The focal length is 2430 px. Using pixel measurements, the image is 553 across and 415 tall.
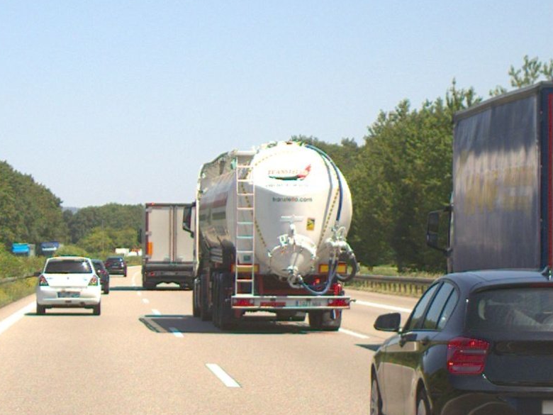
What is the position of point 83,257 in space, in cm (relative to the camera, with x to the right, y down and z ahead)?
(-486, 123, 6117)

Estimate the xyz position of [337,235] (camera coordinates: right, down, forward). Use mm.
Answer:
(1165, 525, 46988)

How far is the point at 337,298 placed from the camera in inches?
1843

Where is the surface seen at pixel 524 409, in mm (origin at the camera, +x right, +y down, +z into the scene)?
(1530, 1242, 15120)

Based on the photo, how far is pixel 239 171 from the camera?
56306mm

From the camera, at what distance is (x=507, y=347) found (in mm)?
15210

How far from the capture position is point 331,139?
4826cm

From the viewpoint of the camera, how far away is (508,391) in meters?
15.2

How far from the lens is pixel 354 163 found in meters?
47.0

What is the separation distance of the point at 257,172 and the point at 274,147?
2261 mm

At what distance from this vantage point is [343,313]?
49660 millimetres

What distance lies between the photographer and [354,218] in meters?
46.9

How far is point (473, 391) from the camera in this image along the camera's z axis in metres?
15.4
